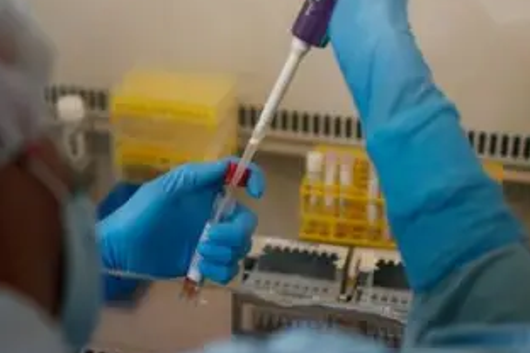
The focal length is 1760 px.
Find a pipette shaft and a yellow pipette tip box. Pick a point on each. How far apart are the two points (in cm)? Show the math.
Pipette shaft: at (301, 46), depth ≈ 146.1 cm
Yellow pipette tip box: at (170, 121), depth ≈ 166.6 cm
Offset in the image plane ≈ 12.0 cm
Depth offset = 166.6 - 146.1 = 20.5 cm
Straight-line distance = √(offset in the image plane² + depth offset²) = √(12.0² + 20.5²) = 23.8 cm
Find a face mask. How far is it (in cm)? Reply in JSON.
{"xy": [77, 262], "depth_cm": 112.2}
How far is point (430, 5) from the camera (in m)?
1.584
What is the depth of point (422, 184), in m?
1.283
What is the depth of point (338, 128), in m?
1.662
